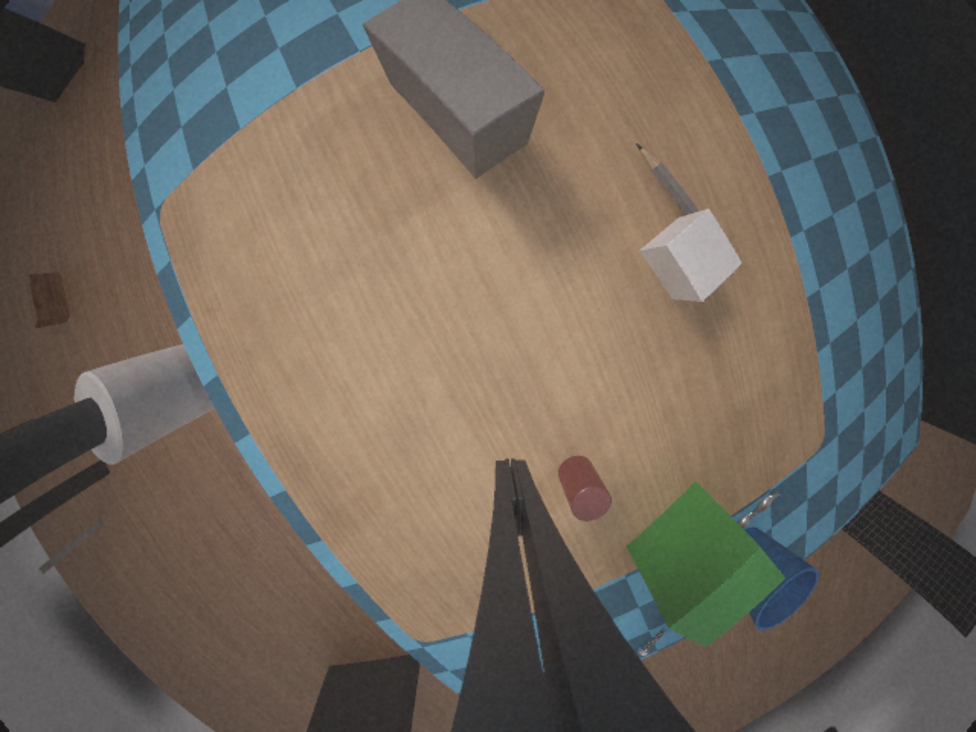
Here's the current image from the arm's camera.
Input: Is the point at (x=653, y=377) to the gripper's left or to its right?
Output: Right.
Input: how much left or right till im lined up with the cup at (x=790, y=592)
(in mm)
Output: Right by 249 mm.
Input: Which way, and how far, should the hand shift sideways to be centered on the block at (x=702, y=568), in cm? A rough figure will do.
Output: Right by 12 cm.
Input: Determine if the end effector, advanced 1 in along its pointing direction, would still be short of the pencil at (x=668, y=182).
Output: Yes.
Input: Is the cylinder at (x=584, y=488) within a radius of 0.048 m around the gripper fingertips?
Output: No.
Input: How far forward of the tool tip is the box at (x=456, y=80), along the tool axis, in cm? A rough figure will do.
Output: 3 cm.
